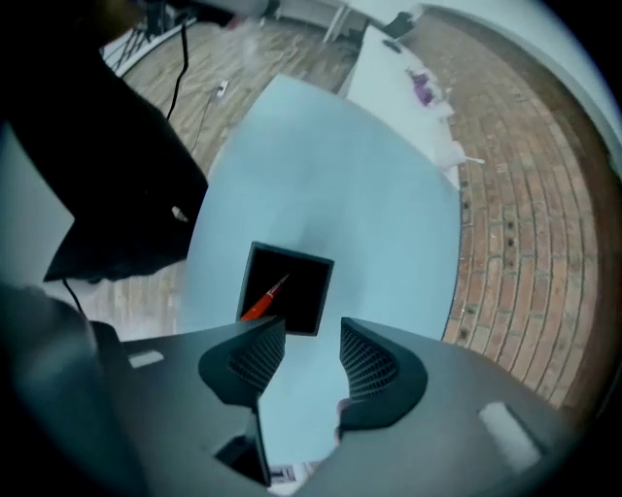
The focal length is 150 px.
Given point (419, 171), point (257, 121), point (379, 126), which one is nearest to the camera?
point (257, 121)

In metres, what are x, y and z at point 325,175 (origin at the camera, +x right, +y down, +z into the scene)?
(0.023, -0.138, 0.260)

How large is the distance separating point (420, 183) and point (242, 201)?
44.5cm

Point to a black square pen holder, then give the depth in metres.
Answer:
[303, 288], 0.151 metres

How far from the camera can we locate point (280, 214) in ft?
0.781

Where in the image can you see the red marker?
(260, 304)

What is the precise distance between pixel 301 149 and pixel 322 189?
0.289 feet

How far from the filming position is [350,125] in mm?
277

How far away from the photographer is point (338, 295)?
0.265 metres

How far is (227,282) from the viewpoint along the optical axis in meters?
0.213

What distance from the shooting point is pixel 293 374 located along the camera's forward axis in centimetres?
23.3

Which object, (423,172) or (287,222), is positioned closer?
(287,222)

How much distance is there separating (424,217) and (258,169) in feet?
1.362

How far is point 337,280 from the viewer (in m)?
0.265

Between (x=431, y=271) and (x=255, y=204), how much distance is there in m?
0.462

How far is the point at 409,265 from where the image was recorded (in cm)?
31.8

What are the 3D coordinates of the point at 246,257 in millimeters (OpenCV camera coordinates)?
(-106, 15, 222)

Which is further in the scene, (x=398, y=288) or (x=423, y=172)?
(x=423, y=172)

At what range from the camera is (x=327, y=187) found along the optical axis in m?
0.261
